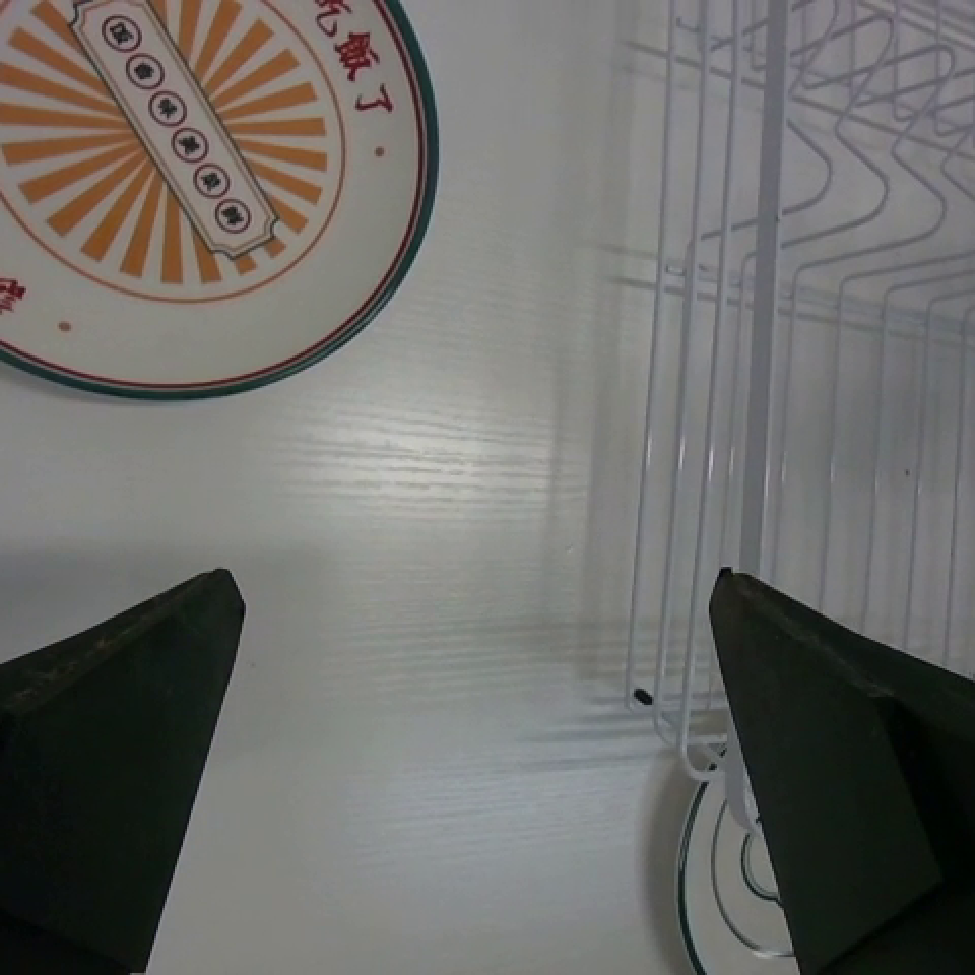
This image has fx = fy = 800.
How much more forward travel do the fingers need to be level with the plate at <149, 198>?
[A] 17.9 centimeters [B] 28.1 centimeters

A

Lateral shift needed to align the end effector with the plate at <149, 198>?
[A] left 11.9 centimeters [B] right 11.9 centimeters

A

